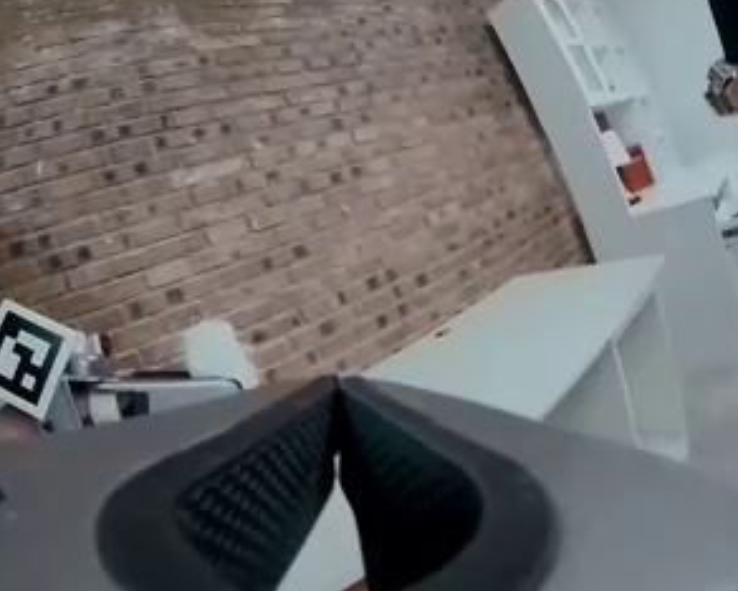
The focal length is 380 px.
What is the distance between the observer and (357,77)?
1.178 meters

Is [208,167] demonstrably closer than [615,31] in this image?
Yes

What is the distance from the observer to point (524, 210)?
60.89 inches

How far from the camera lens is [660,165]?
1.802 m

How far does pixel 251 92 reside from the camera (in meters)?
1.002

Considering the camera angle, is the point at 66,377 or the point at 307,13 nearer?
the point at 66,377

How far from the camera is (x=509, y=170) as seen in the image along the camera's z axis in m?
1.518

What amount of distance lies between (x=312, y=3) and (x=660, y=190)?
73.11 inches

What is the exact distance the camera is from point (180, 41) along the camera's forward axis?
89.3cm

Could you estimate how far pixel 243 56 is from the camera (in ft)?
3.240

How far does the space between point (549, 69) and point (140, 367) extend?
6.135ft

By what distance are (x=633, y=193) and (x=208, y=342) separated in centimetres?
212.4

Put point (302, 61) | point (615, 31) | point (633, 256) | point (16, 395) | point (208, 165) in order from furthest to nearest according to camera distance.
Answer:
point (615, 31) > point (633, 256) > point (302, 61) > point (208, 165) > point (16, 395)

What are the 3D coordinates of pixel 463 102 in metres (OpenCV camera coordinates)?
(0.410, -0.786, 1.419)

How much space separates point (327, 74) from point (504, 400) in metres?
1.095

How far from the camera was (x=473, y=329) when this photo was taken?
1.152 meters

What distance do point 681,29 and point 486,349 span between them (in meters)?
2.477

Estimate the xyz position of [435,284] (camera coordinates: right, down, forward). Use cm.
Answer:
(22.6, -3.4, 129.6)

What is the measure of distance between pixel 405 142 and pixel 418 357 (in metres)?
0.726

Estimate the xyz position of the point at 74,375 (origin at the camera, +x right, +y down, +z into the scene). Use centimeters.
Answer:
(-20.3, 6.7, 23.3)

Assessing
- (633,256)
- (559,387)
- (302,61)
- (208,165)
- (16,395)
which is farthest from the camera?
(633,256)

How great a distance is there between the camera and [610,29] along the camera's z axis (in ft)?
5.544
